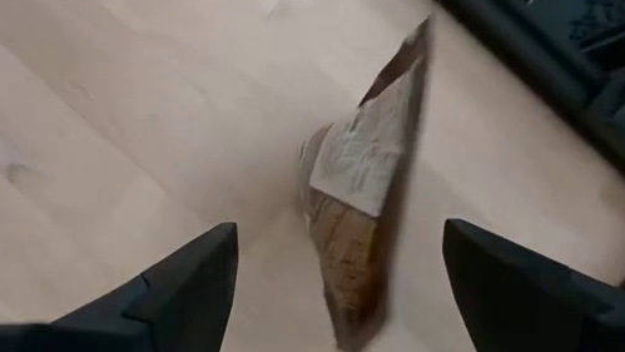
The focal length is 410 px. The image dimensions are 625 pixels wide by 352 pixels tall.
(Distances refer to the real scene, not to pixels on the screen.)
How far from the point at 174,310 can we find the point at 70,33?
0.179 m

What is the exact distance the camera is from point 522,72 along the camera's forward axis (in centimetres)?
19.8

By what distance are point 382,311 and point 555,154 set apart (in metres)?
0.163

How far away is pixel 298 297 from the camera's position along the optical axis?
0.654 ft

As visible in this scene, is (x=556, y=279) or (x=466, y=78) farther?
(x=466, y=78)

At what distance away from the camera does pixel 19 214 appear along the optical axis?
18.9 centimetres

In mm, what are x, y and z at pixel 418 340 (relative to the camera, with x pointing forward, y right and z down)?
(204, 53, 81)

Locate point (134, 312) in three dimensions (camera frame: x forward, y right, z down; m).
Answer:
(0.060, -0.027, 0.021)

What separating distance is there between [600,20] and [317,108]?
468mm

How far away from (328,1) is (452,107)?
0.260ft

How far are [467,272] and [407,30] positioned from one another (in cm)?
14.1

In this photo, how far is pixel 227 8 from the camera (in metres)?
0.193

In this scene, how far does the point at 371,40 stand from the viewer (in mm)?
198

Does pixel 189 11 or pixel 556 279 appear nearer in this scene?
pixel 556 279

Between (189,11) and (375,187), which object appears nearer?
(375,187)

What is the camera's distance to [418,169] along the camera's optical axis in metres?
0.201

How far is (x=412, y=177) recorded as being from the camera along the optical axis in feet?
0.660

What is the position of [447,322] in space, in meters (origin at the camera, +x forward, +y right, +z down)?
(0.205, 0.067, 0.073)

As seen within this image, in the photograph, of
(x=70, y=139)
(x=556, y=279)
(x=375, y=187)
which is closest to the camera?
(x=556, y=279)

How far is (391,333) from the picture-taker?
20.3cm

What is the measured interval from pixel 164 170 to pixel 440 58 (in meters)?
0.145

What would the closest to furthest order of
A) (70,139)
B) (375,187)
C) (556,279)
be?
(556,279) → (375,187) → (70,139)

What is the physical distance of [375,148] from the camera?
0.352ft
